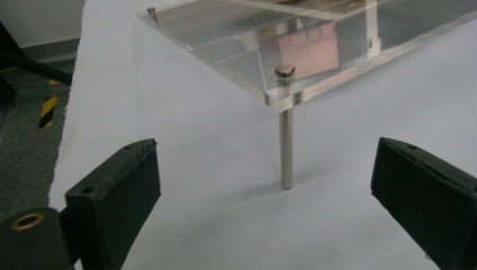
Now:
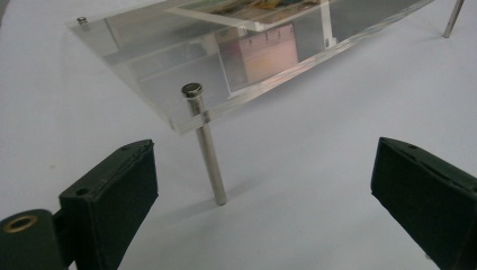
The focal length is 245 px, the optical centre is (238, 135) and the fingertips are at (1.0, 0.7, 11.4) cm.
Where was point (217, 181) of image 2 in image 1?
[288, 165]
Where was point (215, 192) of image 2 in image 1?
[283, 176]
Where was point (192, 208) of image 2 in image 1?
[259, 189]
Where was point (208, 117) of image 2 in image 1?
[299, 99]
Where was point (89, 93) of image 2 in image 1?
[159, 77]
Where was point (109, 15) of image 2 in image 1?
[175, 5]
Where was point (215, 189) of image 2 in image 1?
[284, 173]
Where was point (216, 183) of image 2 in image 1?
[286, 167]
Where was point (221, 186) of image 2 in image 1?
[290, 170]
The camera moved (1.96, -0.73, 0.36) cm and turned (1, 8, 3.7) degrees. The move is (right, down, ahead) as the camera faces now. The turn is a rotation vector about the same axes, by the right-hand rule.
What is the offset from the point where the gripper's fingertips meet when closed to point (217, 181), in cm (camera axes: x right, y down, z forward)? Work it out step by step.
In image 1: (288, 165)
Lens distortion: small
Without the rotation = (288, 165) rotated by (-1, -8, -3.7) degrees = (255, 167)
Shift in x = 255 - 217 = 38 px
Pixels from centre = 255 - 238 = 17 px
Depth = (focal length * move right - pixels from centre * move ahead) / shift = (245 * 1.96 - 17 * 0.36) / 38 = (480.2 - 6.12) / 38 = 474.08 / 38 = 12.5 cm
Right of the camera = (x - centre x) * depth / focal length = (217 - 238) * 12.5 / 245 = -1.1 cm
Down from the camera = (y - centre y) * depth / focal length = (181 - 135) * 12.5 / 245 = 2.3 cm
Offset = (right, down, depth) - fingertips = (-1.1, 2.3, 12.5) - (1.0, 0.7, 11.4) = (-2.1, 1.6, 1.1) cm
Between the fingers? no
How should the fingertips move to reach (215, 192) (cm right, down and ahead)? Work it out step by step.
In image 1: (283, 176)
Lens distortion: small
Without the rotation = (283, 176) rotated by (-1, -8, -3.7) degrees = (251, 178)
Shift in x = 251 - 215 = 36 px
Pixels from centre = 251 - 238 = 13 px
Depth = (focal length * move right - pixels from centre * move ahead) / shift = (245 * 1.96 - 13 * 0.36) / 36 = (480.2 - 4.68) / 36 = 475.52 / 36 = 13.2 cm
Right of the camera = (x - centre x) * depth / focal length = (215 - 238) * 13.2 / 245 = -1.2 cm
Down from the camera = (y - centre y) * depth / focal length = (192 - 135) * 13.2 / 245 = 3.1 cm
Offset = (right, down, depth) - fingertips = (-1.2, 3.1, 13.2) - (1.0, 0.7, 11.4) = (-2.2, 2.4, 1.8) cm
Between the fingers? no
